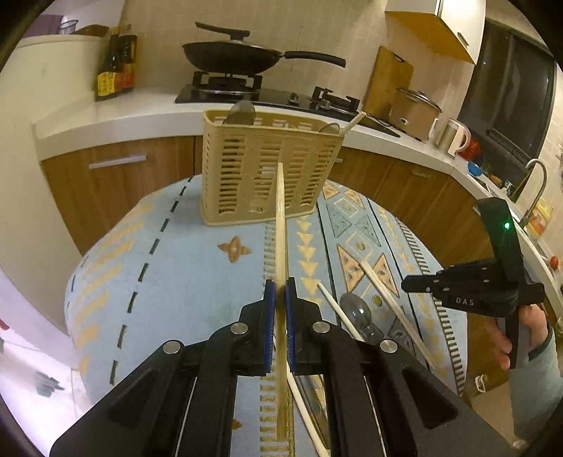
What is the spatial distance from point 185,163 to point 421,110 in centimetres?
107.9

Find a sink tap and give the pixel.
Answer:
(545, 182)

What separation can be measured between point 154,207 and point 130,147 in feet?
0.590

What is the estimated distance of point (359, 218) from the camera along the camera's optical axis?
0.397 meters

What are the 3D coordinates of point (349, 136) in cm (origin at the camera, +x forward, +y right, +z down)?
(49.5, 17.5, -24.6)

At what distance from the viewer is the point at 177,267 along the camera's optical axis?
0.765ft

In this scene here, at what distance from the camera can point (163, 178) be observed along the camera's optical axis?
42.3 centimetres

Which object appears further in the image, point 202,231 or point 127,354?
point 202,231

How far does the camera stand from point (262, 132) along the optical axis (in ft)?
0.716

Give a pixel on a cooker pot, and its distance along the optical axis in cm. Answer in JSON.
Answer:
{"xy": [415, 113], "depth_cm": 80.4}

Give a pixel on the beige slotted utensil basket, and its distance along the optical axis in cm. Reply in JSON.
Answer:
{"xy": [267, 169], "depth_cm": 26.1}

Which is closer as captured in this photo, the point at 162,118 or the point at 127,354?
the point at 127,354

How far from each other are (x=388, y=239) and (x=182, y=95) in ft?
1.909

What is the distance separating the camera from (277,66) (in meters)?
0.779

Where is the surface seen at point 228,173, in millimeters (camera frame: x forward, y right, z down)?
(245, -62, -71)

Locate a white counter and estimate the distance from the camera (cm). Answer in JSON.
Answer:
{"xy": [141, 116], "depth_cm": 29.8}

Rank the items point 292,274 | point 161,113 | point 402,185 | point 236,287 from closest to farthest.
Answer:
1. point 236,287
2. point 292,274
3. point 161,113
4. point 402,185

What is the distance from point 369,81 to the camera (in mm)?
935

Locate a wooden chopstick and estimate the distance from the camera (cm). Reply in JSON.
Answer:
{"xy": [280, 225], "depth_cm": 16.3}

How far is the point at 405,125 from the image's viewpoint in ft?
2.839

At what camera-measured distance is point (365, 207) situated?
17.09 inches

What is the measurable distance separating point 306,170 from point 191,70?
32.36 inches

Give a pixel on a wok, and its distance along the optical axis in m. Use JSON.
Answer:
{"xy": [232, 58], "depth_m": 0.435}
